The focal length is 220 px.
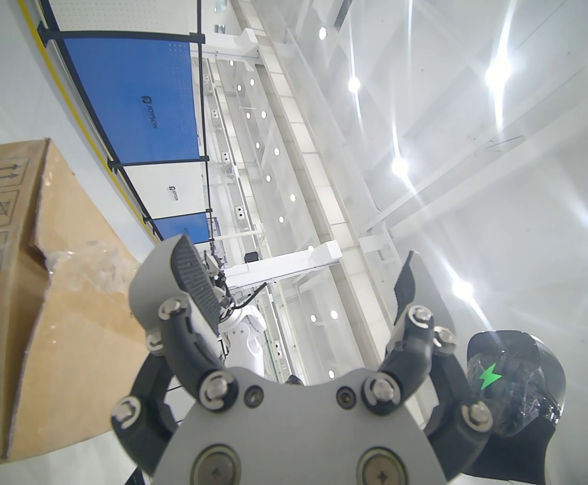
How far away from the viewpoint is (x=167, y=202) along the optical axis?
3505mm

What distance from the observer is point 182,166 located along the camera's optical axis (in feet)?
9.624

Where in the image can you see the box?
(68, 298)

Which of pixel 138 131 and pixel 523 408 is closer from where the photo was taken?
pixel 523 408

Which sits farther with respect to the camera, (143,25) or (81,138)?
(81,138)

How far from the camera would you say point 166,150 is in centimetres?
261.9

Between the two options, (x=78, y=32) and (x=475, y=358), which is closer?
(x=475, y=358)

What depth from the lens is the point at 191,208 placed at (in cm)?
388.6

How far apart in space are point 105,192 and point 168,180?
2.871ft

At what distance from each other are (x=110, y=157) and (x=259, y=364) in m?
3.140

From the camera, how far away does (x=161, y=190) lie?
10.558 ft

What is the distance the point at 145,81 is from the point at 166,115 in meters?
0.382

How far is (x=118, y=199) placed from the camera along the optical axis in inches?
104.77

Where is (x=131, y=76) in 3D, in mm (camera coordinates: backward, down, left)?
(-1785, -1442, 1474)

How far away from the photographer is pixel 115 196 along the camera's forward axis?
2.593m

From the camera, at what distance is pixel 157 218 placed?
3.797 m

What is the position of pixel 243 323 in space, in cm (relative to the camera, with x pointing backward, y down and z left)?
(-50.7, 18.8, 13.3)
